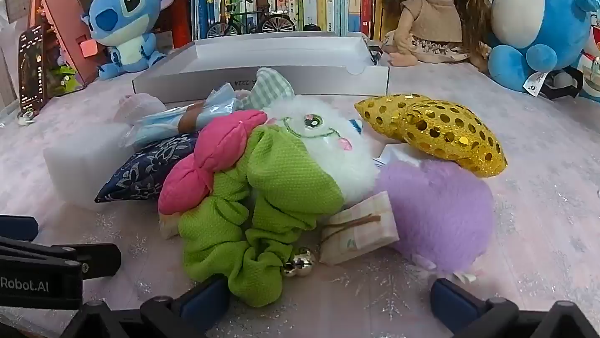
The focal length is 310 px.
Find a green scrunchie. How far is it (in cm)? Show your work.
Position in the image: (295, 191)
Opposite edges: (218, 273), (305, 148)
Size in the image = √((305 - 218)² + (273 - 148)²) = 152 px
Real size ≈ 7.1 cm
Depth = focal length × real size / size in the image = 310 × 7.1 / 152 = 14.5 cm
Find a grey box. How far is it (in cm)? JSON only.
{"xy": [233, 55], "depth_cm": 45.8}
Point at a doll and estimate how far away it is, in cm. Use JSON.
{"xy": [439, 6], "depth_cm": 42.2}
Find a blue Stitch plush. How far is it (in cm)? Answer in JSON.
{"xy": [123, 15], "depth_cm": 35.5}
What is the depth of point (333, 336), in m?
0.135
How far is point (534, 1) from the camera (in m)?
0.306
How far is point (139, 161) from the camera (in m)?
0.162
